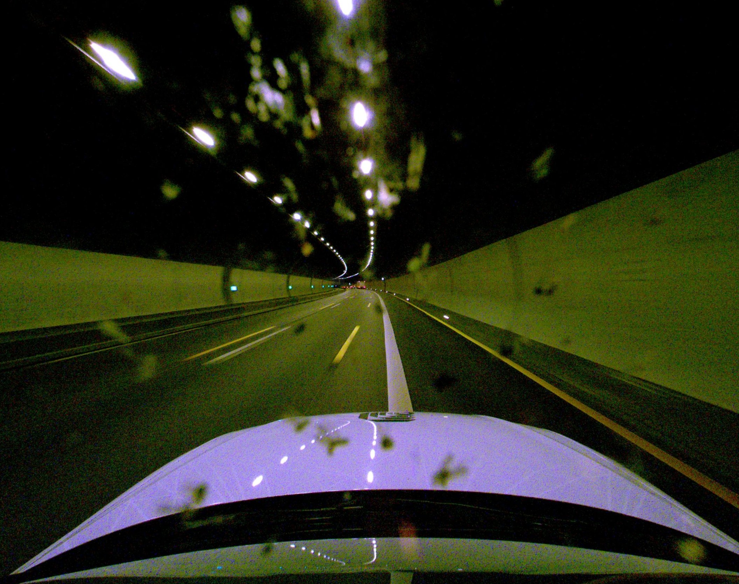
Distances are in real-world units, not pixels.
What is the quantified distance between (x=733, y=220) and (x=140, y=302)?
847 inches

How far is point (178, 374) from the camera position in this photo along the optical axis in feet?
20.4

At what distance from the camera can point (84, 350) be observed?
8.40m

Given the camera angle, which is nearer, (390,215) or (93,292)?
(93,292)

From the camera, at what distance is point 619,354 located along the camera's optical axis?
18.9ft

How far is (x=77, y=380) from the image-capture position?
5896 mm

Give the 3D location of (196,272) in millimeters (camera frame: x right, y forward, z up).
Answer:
(-11649, 23413, 1325)

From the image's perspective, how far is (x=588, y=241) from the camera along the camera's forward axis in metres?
6.69

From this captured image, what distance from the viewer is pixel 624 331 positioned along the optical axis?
227 inches

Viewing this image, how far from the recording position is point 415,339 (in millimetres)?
9815

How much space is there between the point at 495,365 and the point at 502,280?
6.20 m

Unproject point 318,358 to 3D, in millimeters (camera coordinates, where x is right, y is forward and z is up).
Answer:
(-1086, 7416, -1402)

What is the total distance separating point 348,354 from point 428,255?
18968 mm

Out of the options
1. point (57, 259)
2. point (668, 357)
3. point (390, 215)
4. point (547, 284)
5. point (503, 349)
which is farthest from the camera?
point (390, 215)

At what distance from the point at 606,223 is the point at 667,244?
4.30 feet

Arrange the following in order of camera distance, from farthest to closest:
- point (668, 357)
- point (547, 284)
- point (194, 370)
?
point (547, 284)
point (194, 370)
point (668, 357)

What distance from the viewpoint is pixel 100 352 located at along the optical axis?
27.8 ft

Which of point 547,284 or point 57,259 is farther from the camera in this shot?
point 57,259

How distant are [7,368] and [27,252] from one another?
8.12 meters

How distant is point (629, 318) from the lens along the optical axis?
18.7 feet

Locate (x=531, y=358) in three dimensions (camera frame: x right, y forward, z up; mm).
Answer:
(3281, 6774, -1320)

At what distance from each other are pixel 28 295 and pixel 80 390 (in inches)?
417

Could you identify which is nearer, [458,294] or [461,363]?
[461,363]
